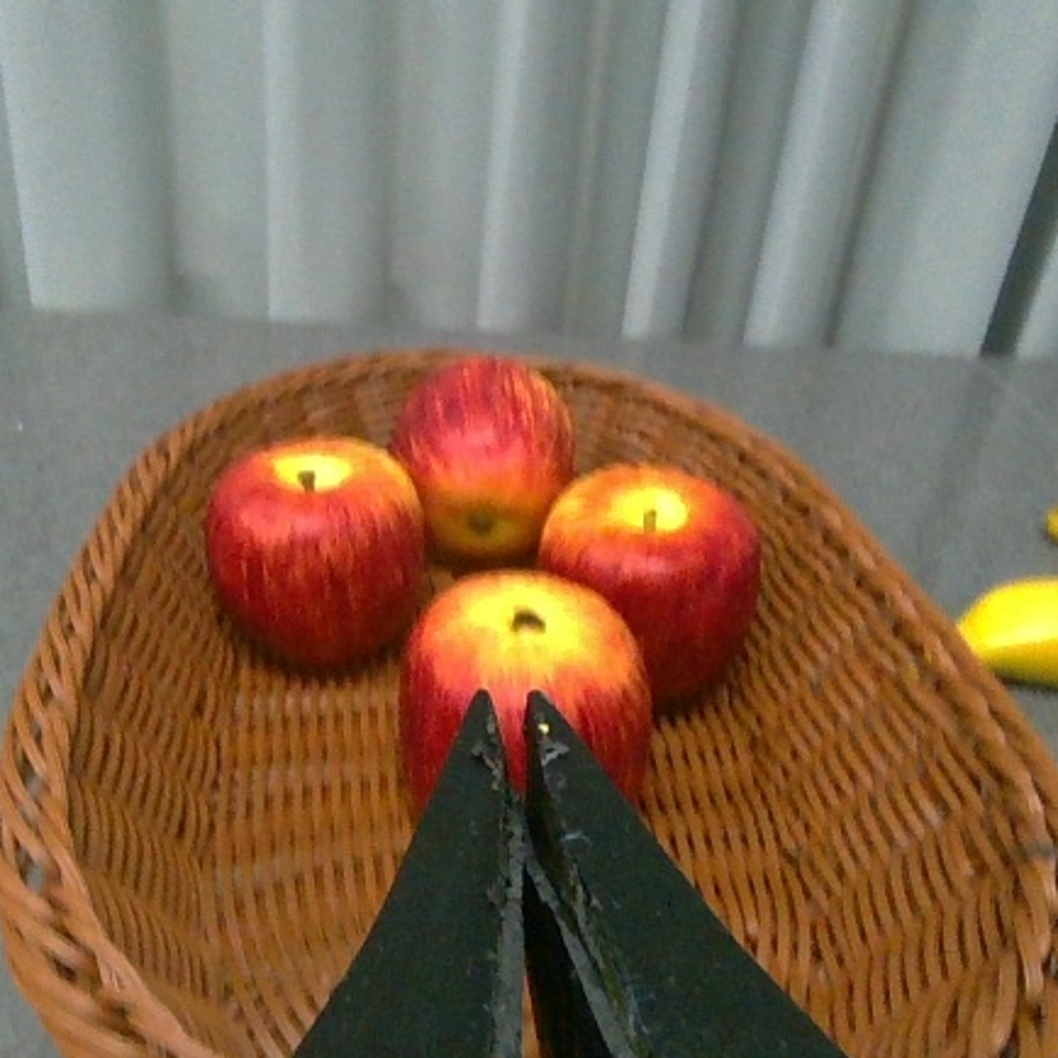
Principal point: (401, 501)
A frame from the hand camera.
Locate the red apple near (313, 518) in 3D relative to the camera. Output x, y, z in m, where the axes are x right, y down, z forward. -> [-0.026, 0.005, 0.289]
